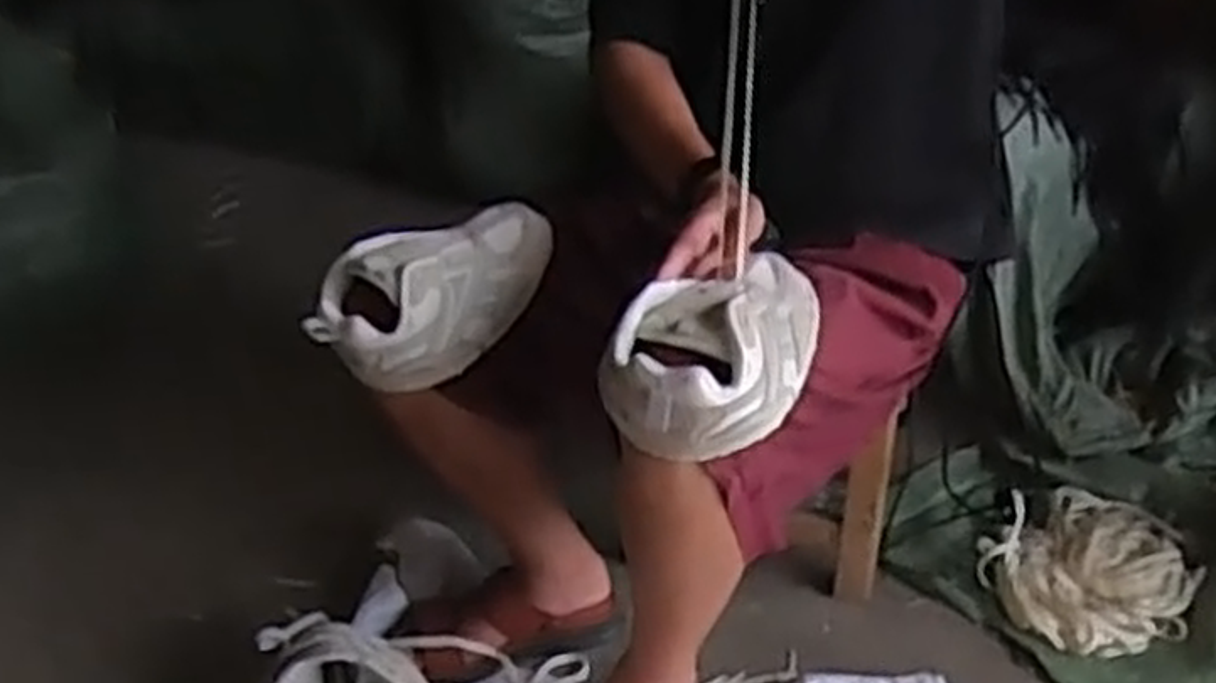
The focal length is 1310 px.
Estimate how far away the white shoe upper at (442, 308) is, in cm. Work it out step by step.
Edge pixels: (302, 324), (549, 262)
Actual span ≈ 24.6 cm
Span in pixels = √((549 − 302)² + (324 − 262)²) = 255 px
Depth = focal length × actual span / span in pixels = 1310 × 24.6 / 255 = 126.4 cm
